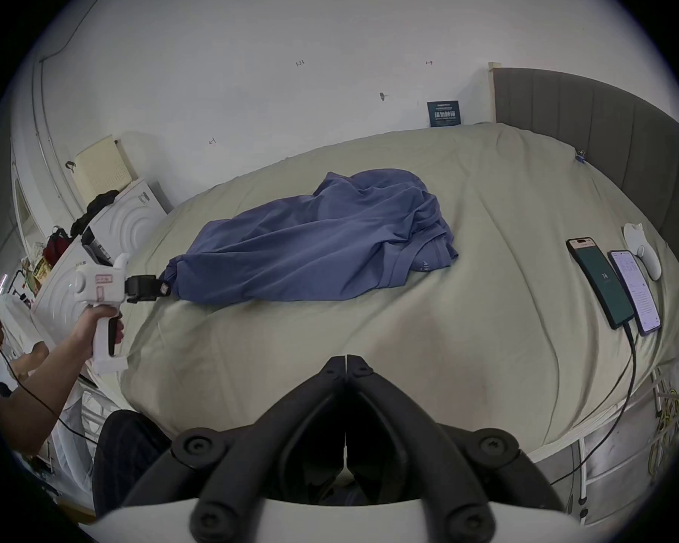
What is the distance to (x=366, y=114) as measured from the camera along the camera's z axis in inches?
34.78

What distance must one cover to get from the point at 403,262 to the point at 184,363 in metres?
0.365

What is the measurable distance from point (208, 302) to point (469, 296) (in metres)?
0.390

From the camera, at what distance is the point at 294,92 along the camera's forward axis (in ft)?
2.657

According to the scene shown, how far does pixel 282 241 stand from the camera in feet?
1.044

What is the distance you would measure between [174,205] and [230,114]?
0.886 metres

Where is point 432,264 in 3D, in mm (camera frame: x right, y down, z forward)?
(118, -9, 257)

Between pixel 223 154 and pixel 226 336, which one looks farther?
pixel 223 154

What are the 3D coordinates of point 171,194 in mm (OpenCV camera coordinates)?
(-1274, -573, 1234)

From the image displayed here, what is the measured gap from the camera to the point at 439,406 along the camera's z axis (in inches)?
6.19

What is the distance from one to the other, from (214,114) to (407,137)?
105.4 cm

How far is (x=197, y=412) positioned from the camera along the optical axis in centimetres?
20.6

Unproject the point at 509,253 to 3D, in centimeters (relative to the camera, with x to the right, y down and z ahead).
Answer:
(23.5, -2.3, 23.6)

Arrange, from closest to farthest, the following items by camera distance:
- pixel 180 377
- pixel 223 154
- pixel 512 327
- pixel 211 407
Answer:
pixel 512 327, pixel 211 407, pixel 180 377, pixel 223 154

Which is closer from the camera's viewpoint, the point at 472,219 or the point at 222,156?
the point at 472,219

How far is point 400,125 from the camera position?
2.973 ft

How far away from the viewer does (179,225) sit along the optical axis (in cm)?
76.7

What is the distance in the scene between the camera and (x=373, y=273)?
0.267 metres

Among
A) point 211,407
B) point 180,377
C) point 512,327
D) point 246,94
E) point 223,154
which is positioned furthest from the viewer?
point 223,154

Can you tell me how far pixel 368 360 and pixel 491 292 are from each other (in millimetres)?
165

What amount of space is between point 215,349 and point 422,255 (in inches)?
12.63

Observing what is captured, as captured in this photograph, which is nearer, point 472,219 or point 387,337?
point 387,337

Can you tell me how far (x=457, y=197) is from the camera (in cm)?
34.9
